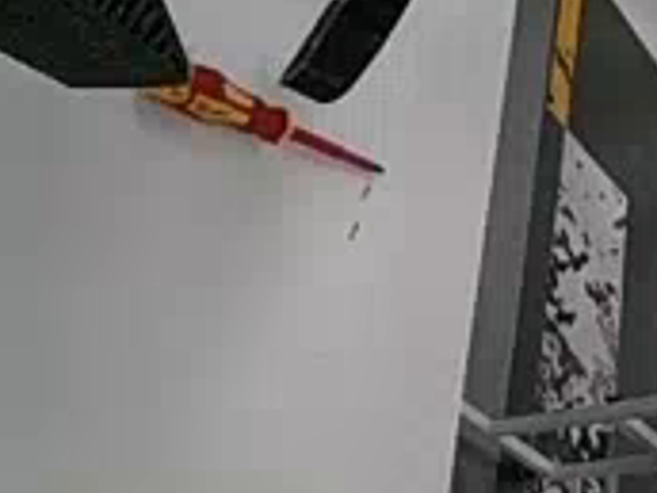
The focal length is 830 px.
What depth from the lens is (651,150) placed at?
2983 millimetres

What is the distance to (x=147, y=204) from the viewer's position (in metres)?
0.491

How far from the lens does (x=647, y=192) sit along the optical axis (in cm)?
284.5

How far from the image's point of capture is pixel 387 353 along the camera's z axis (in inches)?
23.35

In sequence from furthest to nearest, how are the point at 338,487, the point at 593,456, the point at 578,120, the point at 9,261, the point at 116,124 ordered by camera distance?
the point at 578,120, the point at 593,456, the point at 338,487, the point at 116,124, the point at 9,261

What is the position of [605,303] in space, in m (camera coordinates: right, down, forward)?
(0.840, 0.171, 2.422)

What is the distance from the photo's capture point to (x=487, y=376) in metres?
1.918

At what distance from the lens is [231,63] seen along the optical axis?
0.565 meters

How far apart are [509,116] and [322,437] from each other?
75.38 inches

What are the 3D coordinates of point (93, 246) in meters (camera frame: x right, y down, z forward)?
(-0.118, 0.001, 0.462)

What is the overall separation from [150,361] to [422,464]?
0.726 feet

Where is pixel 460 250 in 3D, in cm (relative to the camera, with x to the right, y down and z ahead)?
(11.0, 0.3, 68.6)

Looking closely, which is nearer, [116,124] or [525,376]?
[116,124]

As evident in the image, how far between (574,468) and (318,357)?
1.467 meters

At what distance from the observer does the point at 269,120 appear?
0.546m

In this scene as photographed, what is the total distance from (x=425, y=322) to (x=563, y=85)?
2147mm

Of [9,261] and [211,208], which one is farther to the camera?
[211,208]

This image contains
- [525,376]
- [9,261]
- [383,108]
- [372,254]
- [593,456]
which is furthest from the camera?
[593,456]

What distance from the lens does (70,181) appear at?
1.523 feet

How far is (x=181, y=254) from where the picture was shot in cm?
49.8

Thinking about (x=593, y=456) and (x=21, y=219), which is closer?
(x=21, y=219)

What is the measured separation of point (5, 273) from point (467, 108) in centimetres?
44.5

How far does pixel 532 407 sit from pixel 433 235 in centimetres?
147.9
